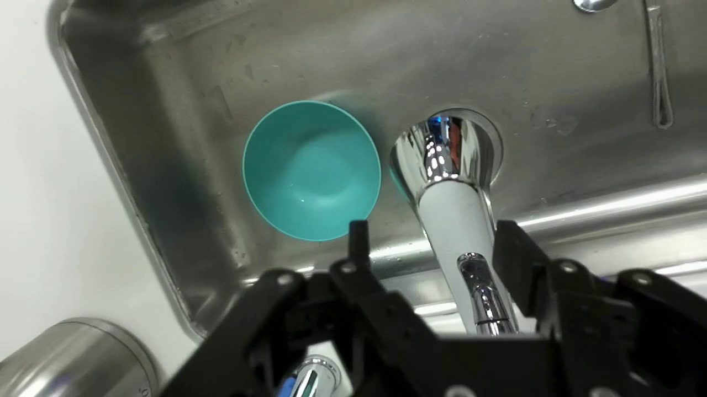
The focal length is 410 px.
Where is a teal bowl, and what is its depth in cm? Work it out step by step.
Location: (310, 156)
Edges: (312, 101), (312, 240)
Apparent span = 240 - 101 = 139 px
Physical span: about 17.0 cm
Depth = focal length * physical span / apparent span = 410 * 17.0 / 139 = 50.1 cm
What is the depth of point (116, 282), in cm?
48.7
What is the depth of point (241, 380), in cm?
8.2
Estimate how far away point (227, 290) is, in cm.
56.3
